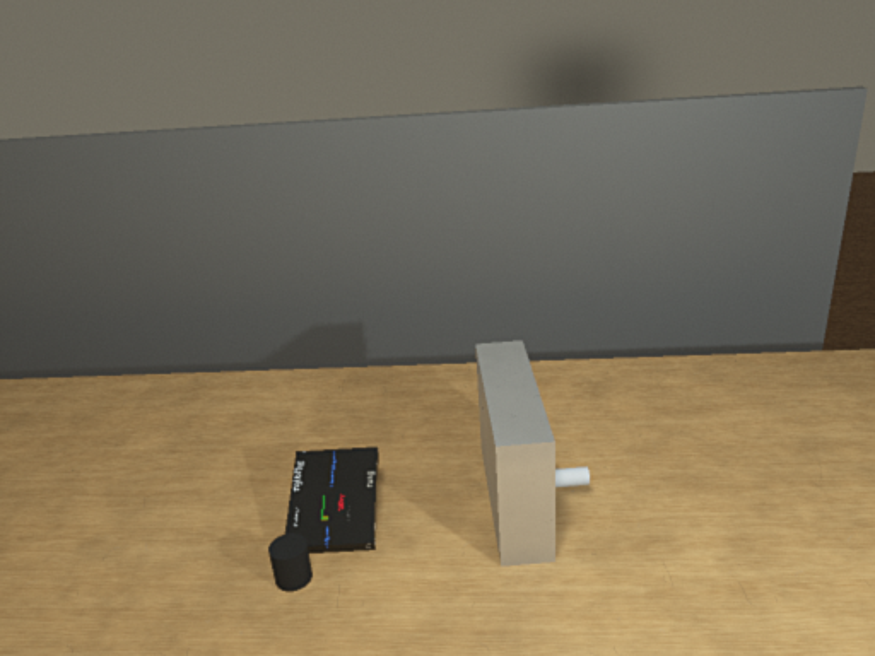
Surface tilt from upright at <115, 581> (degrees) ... 90
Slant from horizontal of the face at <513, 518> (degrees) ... 90
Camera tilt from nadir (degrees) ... 64
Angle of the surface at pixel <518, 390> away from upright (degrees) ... 90
